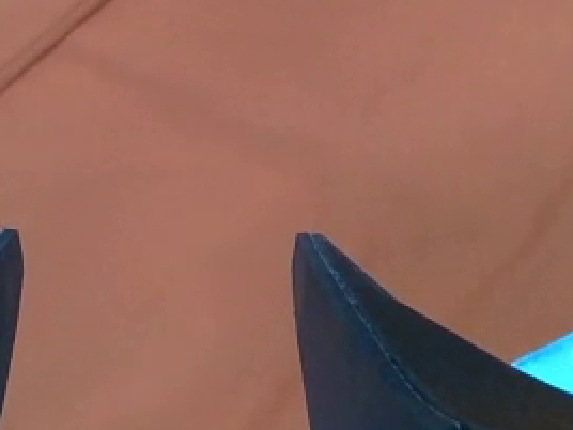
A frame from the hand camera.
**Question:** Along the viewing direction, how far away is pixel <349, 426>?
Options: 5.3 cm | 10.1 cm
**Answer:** 10.1 cm

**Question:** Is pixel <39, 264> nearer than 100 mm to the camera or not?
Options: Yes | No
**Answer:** No

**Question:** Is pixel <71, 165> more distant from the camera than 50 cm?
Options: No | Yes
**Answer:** No

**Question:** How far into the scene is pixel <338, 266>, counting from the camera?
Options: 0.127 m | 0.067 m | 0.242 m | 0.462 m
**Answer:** 0.127 m

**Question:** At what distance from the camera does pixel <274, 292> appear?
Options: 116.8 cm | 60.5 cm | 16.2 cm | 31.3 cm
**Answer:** 31.3 cm

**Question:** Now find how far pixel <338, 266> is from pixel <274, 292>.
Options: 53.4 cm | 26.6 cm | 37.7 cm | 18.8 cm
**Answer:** 18.8 cm

